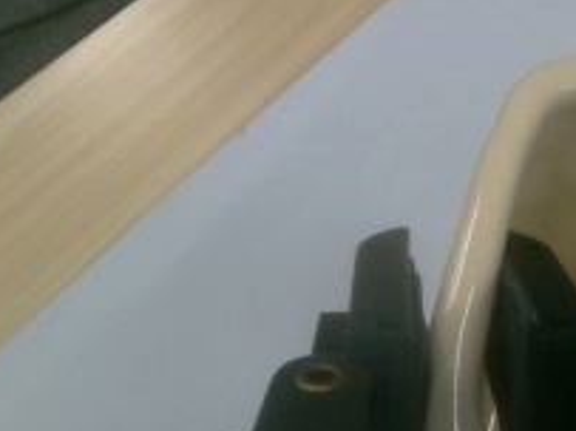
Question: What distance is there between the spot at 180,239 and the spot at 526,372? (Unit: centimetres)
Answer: about 15.4 centimetres

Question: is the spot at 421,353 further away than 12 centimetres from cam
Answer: no

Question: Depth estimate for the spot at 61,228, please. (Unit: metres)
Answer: about 0.249 metres

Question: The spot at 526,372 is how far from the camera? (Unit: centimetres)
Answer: about 7.3 centimetres

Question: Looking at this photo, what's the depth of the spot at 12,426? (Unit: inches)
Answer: about 7.5 inches

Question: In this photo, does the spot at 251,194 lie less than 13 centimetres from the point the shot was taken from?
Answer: no

